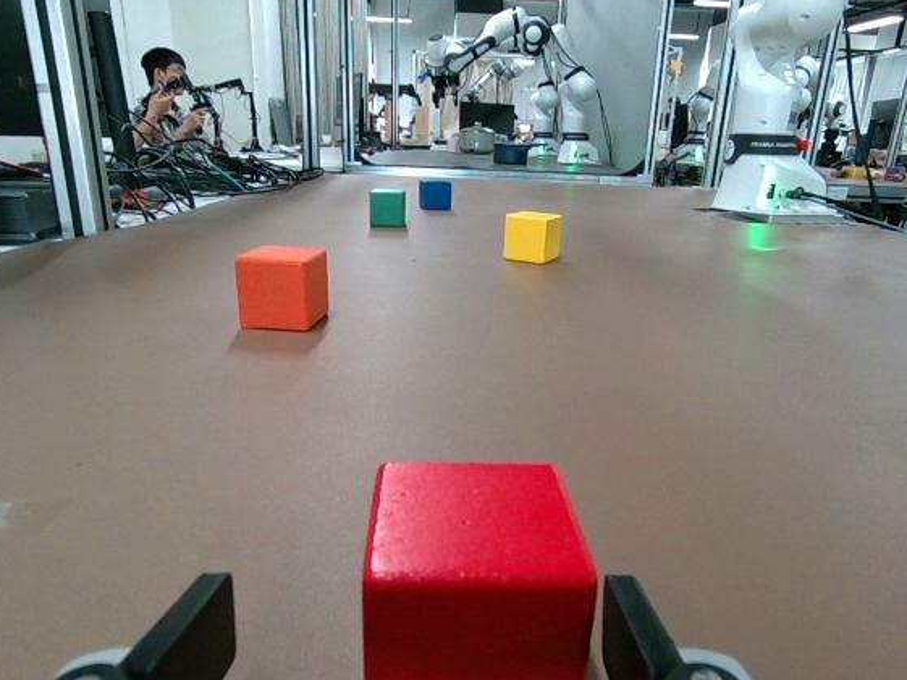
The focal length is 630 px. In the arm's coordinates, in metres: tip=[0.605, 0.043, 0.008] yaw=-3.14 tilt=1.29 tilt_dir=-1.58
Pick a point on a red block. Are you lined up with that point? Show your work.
Red block: pixel (477, 583)
Spot straight below the gripper: (420, 589)
Gap right in the picture ≈ 0.014 m
Gap up in the picture ≈ -0.030 m
Picture right, in the arm's axes = (cos(yaw), sin(yaw)) = (cos(-3.14), sin(-3.14)) = (-1.000, -0.002)
Picture up, in the arm's axes = (-sin(yaw), cos(yaw)) = (0.002, -1.000)
Move = gap right * picture right + gap up * picture up = 0.014 * (-1.000, -0.002) + (-0.030) * (0.002, -1.000) = (-0.014, 0.030) m
Target = tip + move = (0.605, 0.043) + (-0.014, 0.030) = (0.591, 0.073) m
Length of the move = sqrt((-0.014)^2 + 0.030^2) = 0.033 m
Lined up (within 0.02 m)? 0.033 >= 0.02, so no
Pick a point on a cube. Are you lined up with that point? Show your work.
Cube: pixel (280, 280)
Spot straight below the gripper: (420, 589)
Gap right in the picture ≈ -0.109 m
Gap up in the picture ≈ 0.276 m
Picture right, in the arm's axes = (cos(yaw), sin(yaw)) = (cos(-3.14), sin(-3.14)) = (-1.000, -0.002)
Picture up, in the arm's axes = (-sin(yaw), cos(yaw)) = (0.002, -1.000)
Move = gap right * picture right + gap up * picture up = -0.109 * (-1.000, -0.002) + 0.276 * (0.002, -1.000) = (0.110, -0.276) m
Target = tip + move = (0.605, 0.043) + (0.110, -0.276) = (0.715, -0.233) m
Length of the move = sqrt(0.110^2 + (-0.276)^2) = 0.297 m
Lined up (within 0.02 m)? 0.297 >= 0.02, so no
